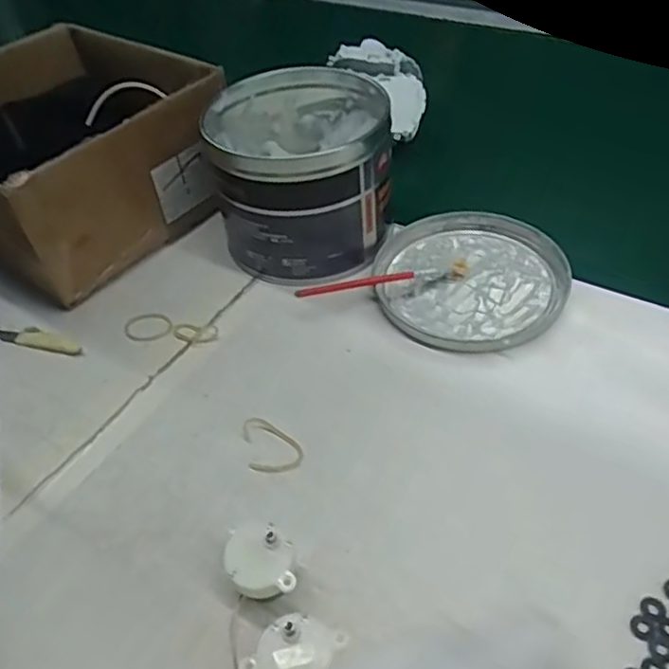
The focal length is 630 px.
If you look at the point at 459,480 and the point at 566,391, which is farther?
the point at 566,391

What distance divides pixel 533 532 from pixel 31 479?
0.900 ft

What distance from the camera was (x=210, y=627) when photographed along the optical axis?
0.965 feet

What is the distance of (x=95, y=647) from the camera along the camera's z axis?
29.0 centimetres

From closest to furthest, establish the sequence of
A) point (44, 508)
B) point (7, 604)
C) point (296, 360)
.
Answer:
point (7, 604)
point (44, 508)
point (296, 360)

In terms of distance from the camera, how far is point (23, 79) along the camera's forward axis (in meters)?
0.544

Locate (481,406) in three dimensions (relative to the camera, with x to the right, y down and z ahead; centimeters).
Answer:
(8.6, 4.2, 36.9)

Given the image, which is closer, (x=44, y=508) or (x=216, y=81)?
(x=44, y=508)

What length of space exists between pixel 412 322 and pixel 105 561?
9.08 inches

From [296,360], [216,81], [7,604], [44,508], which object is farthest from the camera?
[216,81]

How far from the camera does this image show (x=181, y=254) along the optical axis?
49.7 centimetres

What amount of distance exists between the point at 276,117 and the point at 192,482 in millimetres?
294

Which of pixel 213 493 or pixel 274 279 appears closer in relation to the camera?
pixel 213 493

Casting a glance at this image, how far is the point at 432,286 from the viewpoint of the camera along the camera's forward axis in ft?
1.453

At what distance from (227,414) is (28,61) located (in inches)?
15.10

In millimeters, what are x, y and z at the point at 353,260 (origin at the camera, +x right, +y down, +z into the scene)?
(14, -53, 451)

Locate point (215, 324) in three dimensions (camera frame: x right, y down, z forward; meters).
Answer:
(-0.082, -0.007, 0.434)

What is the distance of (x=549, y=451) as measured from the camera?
0.349 meters

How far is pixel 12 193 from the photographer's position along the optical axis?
1.258 ft

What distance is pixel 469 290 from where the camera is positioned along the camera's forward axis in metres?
0.438

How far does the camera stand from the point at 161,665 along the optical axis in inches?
11.22

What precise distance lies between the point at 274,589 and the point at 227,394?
0.136 m

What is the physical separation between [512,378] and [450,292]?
8.3 cm
